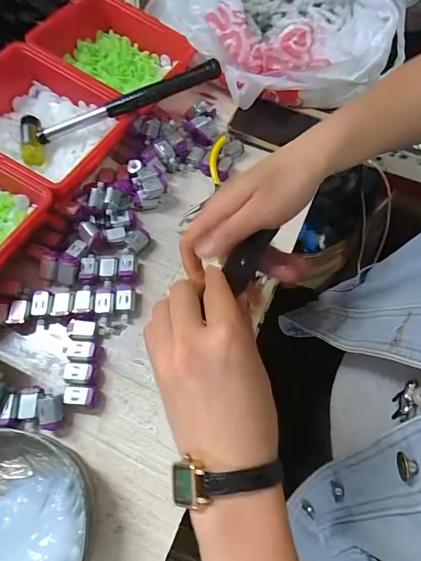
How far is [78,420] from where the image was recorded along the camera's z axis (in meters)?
0.30

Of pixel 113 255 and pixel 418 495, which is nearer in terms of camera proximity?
pixel 418 495

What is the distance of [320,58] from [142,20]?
240 millimetres

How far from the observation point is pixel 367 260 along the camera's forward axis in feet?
3.60

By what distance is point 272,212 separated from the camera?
0.793 ft

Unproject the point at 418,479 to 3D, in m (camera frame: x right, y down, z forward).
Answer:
(0.124, 0.118, 0.203)

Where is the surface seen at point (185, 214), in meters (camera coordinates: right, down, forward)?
(-0.029, -0.076, 0.396)

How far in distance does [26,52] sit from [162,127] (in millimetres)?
179

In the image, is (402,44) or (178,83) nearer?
(178,83)

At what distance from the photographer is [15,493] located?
0.26 m

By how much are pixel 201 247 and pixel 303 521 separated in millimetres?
338

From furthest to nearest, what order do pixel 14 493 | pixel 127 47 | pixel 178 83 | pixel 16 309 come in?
1. pixel 127 47
2. pixel 178 83
3. pixel 16 309
4. pixel 14 493

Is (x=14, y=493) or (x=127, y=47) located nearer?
(x=14, y=493)

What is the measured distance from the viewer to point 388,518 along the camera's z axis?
0.23m

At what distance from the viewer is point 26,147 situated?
0.38 meters

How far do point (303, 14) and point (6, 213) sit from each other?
519mm

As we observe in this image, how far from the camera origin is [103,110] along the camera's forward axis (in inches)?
15.26

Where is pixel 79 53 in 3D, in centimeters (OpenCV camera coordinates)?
(-17.7, -30.5, 46.0)

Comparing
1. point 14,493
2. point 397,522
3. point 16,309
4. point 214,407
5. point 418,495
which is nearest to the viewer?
point 214,407

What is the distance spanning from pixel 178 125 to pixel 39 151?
0.17 m

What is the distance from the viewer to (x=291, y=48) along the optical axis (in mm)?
411

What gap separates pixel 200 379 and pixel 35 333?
0.733 feet

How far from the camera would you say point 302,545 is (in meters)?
0.39
